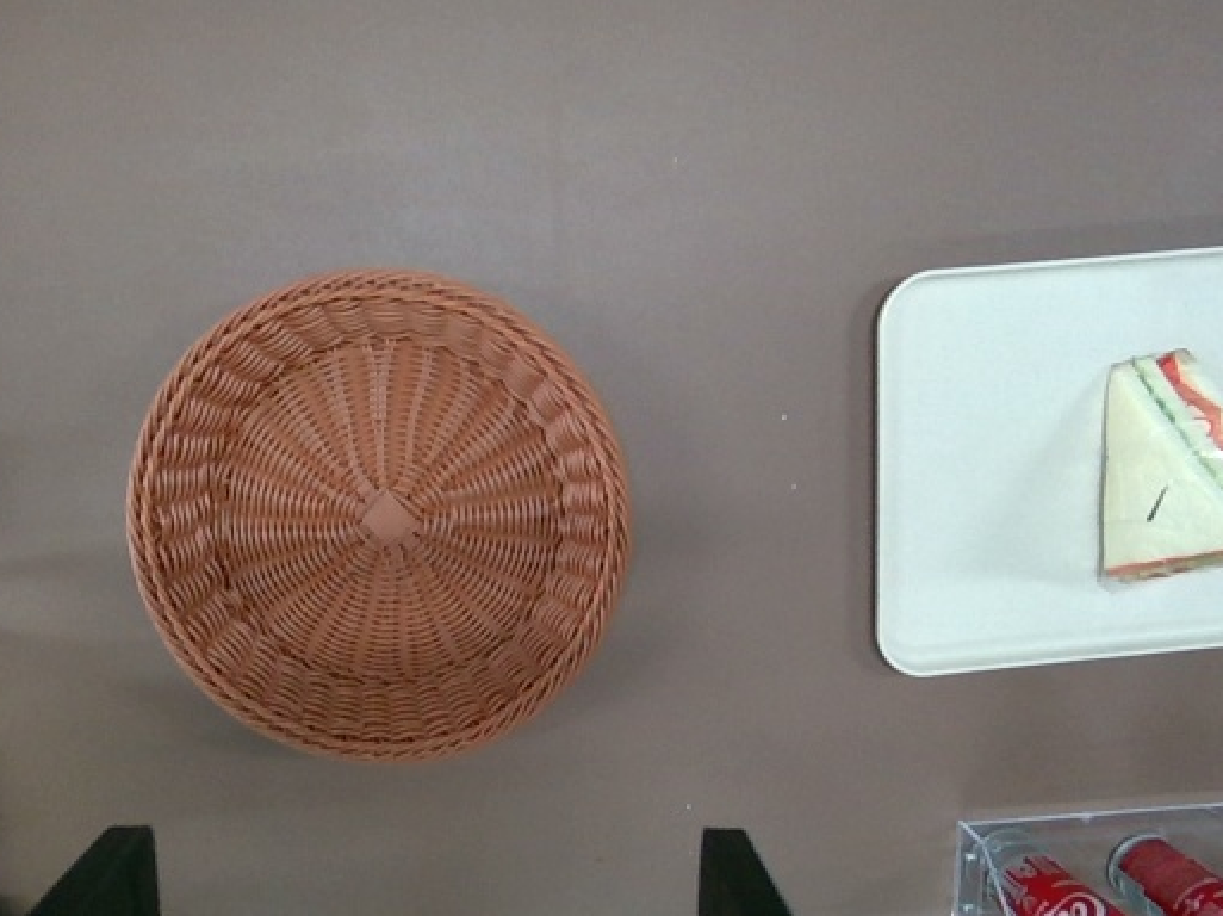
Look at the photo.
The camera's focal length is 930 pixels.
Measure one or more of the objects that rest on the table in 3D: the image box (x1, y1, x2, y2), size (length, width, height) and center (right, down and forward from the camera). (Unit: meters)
round wicker basket: [129, 272, 629, 761], [0.283, 0.281, 0.057], [-0.139, 0.036, 0.554] m

